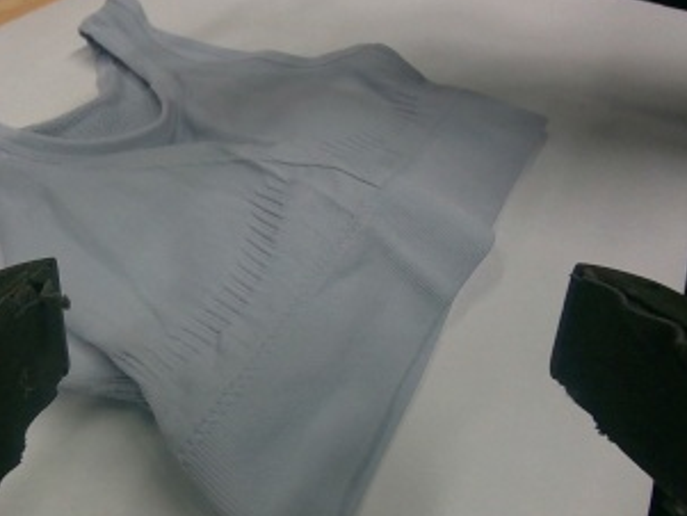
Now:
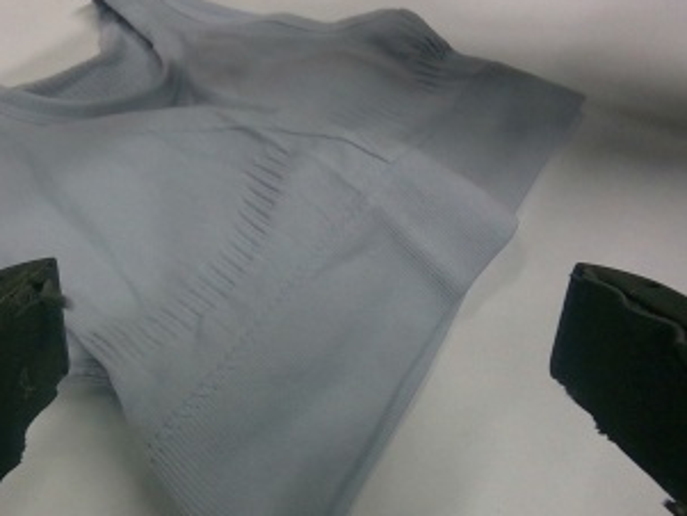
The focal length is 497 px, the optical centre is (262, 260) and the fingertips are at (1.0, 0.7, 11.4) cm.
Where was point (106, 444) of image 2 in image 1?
[134, 454]
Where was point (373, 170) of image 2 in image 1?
[363, 194]
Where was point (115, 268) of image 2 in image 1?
[135, 293]
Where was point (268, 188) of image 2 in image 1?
[270, 214]
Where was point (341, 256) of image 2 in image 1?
[340, 273]
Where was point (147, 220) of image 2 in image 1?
[161, 248]
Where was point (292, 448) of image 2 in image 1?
[308, 447]
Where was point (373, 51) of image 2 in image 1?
[355, 84]
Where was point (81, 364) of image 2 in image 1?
[112, 380]
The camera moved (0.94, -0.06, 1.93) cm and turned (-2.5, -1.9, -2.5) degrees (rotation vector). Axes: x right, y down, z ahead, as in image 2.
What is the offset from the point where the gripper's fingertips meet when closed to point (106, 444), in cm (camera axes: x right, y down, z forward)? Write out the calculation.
In image 1: (134, 454)
Lens distortion: small
Corrected for the turn = (134, 454) rotated by (2.5, 1.9, 2.5) degrees = (146, 423)
Disparity in x = 146 - 106 = 40 px
Pixels from centre = 146 - 262 = -116 px
Depth = (focal length × move right - pixels from centre × move ahead) / disparity = (497 × 0.94 - (-116) × 1.93) / 40 = (467.18 - (-223.88)) / 40 = 691.06 / 40 = 17.3 cm
Right of the camera = (x - centre x) × depth / focal length = (106 - 262) × 17.3 / 497 = -5.4 cm
Down from the camera = (y - centre y) × depth / focal length = (444 - 260) × 17.3 / 497 = 6.4 cm
Offset = (right, down, depth) - fingertips = (-5.4, 6.4, 17.3) - (1.0, 0.7, 11.4) = (-6.4, 5.7, 5.9) cm
Between the fingers? no
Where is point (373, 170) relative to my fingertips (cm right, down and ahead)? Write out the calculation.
In image 1: (363, 194)
Lens distortion: small
Corrected for the turn = (363, 194) rotated by (2.5, 1.9, 2.5) degrees = (384, 176)
Disparity in x = 384 - 373 = 11 px
Pixels from centre = 384 - 262 = 122 px
Depth = (focal length × move right - pixels from centre × move ahead) / disparity = (497 × 0.94 - 122 × 1.93) / 11 = (467.18 - 235.46) / 11 = 231.72 / 11 = 21.1 cm
Right of the camera = (x - centre x) × depth / focal length = (373 - 262) × 21.1 / 497 = 4.7 cm
Down from the camera = (y - centre y) × depth / focal length = (170 - 260) × 21.1 / 497 = -3.8 cm
Offset = (right, down, depth) - fingertips = (4.7, -3.8, 21.1) - (1.0, 0.7, 11.4) = (3.7, -4.5, 9.7) cm
Between the fingers? no
